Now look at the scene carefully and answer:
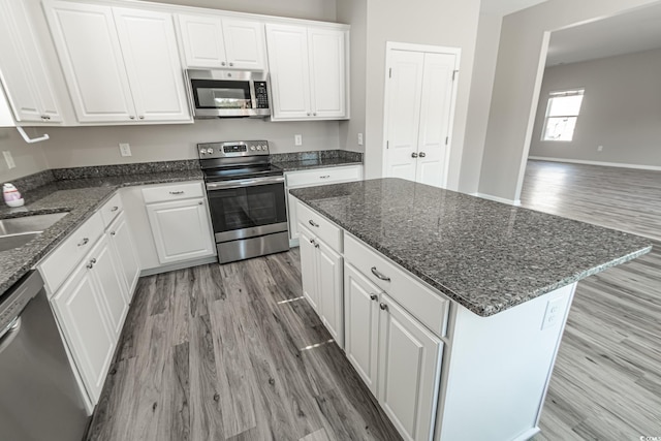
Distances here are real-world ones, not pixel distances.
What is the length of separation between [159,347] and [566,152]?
11.9m

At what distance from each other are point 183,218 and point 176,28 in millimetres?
1680

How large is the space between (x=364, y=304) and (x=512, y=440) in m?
0.87

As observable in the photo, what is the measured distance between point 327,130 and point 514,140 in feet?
9.69

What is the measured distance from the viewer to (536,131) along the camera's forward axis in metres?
10.0

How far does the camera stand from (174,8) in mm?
2490

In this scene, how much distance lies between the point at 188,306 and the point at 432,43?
3.68 m

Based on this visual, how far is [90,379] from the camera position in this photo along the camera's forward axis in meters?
1.41

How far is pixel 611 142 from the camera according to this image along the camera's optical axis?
8.13 m

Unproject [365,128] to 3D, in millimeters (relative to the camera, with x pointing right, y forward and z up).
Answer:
(384, 3209, 1021)

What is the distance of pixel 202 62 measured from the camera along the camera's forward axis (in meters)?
2.67

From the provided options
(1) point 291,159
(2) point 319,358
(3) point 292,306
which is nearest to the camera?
(2) point 319,358

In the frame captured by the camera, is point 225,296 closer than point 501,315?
No

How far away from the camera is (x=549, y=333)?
3.64 ft

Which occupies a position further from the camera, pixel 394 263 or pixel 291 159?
pixel 291 159

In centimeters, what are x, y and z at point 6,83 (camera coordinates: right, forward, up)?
(-190, 170, 81)

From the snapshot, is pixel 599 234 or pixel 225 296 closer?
pixel 599 234

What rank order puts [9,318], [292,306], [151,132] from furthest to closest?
[151,132], [292,306], [9,318]

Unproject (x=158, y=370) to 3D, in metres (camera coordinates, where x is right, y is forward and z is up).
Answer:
(-1.04, 1.74, -0.90)

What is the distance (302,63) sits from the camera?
304 centimetres

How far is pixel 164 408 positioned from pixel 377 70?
3297mm

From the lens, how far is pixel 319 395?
5.12ft

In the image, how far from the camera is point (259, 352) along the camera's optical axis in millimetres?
1857
